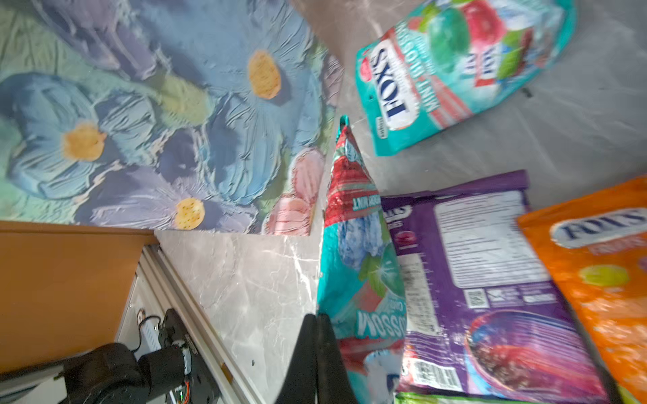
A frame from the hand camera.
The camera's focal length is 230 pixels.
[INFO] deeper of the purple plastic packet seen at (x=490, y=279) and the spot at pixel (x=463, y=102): The spot at pixel (x=463, y=102)
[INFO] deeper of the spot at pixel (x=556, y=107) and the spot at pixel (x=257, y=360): The spot at pixel (x=257, y=360)
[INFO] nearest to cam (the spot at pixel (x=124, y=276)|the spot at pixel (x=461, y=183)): The spot at pixel (x=461, y=183)
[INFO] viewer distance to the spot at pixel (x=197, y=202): 0.178 m
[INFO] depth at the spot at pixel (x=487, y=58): 0.177 m
